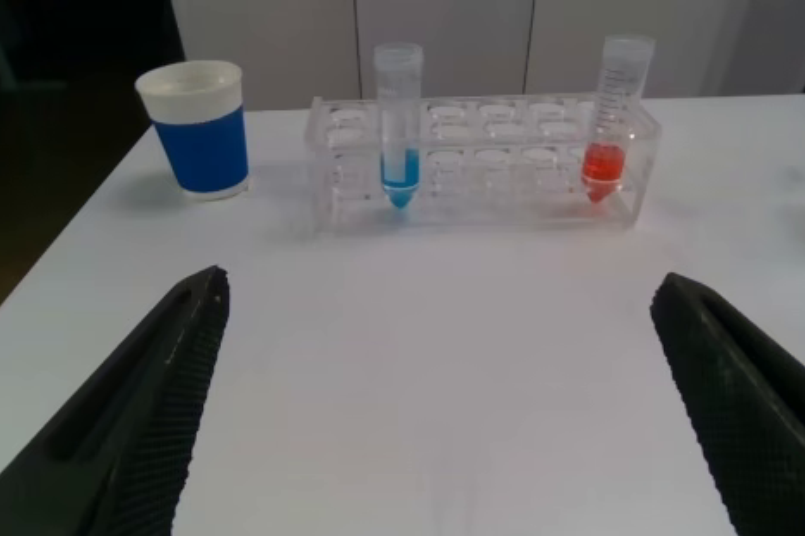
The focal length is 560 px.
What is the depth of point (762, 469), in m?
0.083
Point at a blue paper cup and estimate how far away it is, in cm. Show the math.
Pixel: (200, 137)
Edge pixels: (187, 63), (195, 197)
Apparent size = sqrt((195 - 187)^2 + (197 - 63)^2) = 134 px
True size: about 10.7 cm
Distance from the camera = focal length * true size / apparent size = 560 * 10.7 / 134 = 44.7 cm
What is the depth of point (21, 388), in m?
0.309
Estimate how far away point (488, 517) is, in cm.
24.2
